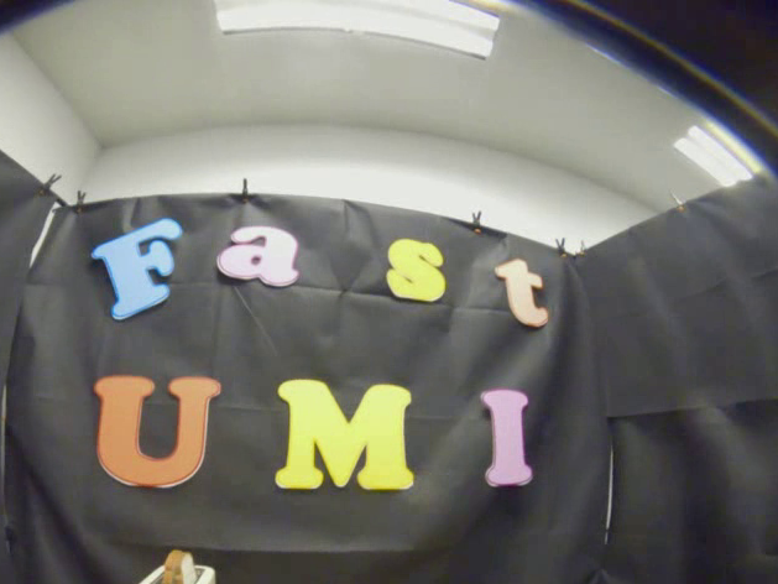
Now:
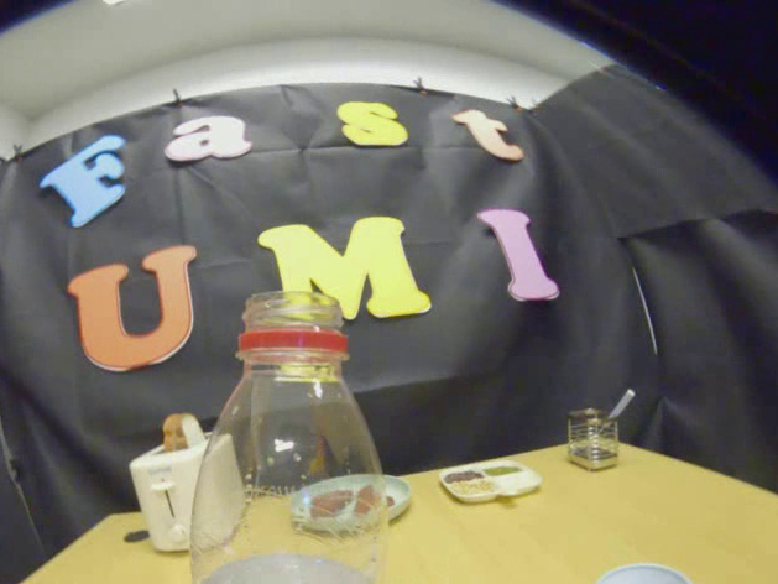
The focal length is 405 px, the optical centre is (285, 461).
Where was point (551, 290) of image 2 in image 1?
[524, 476]
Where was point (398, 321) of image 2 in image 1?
[381, 493]
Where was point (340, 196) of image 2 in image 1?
[363, 354]
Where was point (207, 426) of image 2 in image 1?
[197, 559]
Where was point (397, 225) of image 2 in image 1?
[405, 397]
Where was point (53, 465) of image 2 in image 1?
[45, 547]
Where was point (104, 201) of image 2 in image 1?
[148, 298]
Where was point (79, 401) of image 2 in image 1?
[84, 499]
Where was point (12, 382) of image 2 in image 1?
[24, 461]
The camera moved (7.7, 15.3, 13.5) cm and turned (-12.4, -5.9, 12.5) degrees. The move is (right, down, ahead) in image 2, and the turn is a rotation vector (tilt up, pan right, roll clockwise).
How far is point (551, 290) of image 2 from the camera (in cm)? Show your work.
Same point in image 1: (524, 476)
Lens distortion: too large to triangulate
Depth ~ 73.1 cm
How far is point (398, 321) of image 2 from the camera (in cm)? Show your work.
Same point in image 1: (381, 493)
Lens distortion: too large to triangulate
Depth ~ 77.2 cm
